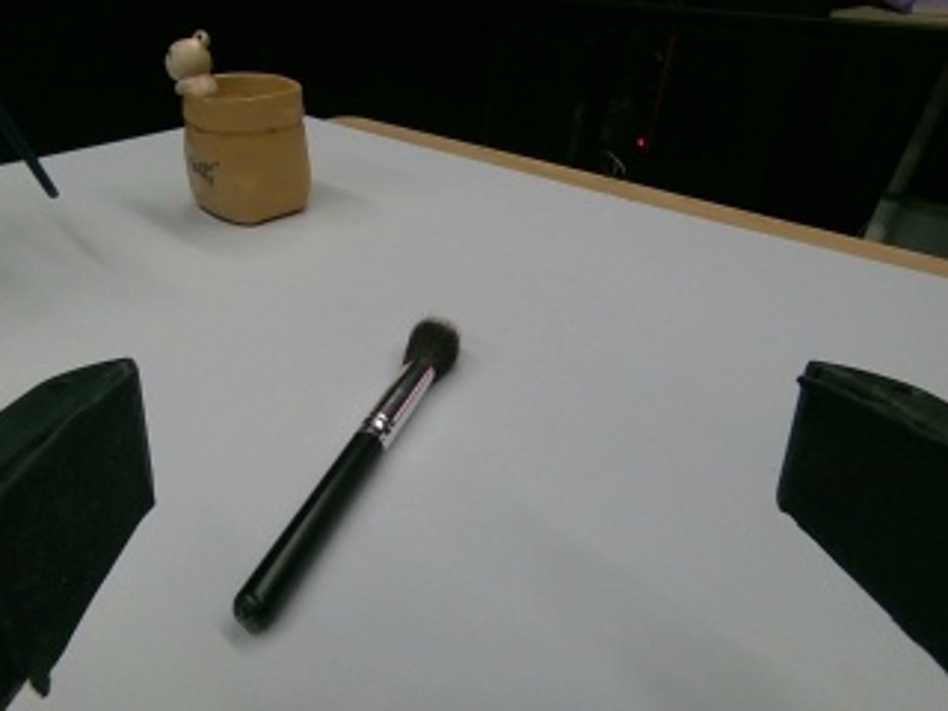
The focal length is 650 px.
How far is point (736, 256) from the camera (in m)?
0.369
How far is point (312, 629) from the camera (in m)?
0.167
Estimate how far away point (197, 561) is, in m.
0.186
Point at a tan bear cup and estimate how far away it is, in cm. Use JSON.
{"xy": [244, 146], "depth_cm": 37.9}
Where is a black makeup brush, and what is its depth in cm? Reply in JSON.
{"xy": [351, 469], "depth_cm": 20.4}
